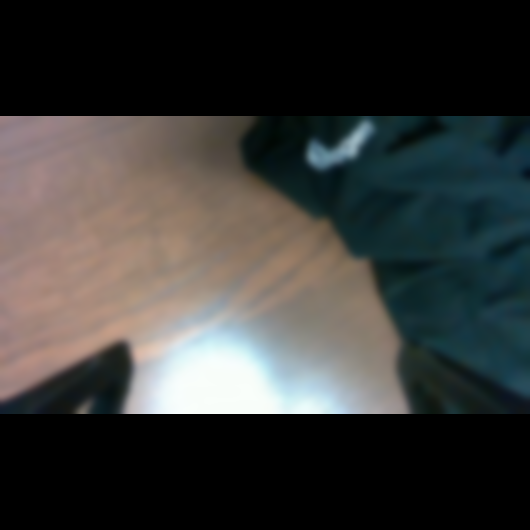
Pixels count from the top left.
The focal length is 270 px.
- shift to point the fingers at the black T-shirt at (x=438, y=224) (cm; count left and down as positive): [-14, -1]
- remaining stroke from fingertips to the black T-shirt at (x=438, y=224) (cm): 13
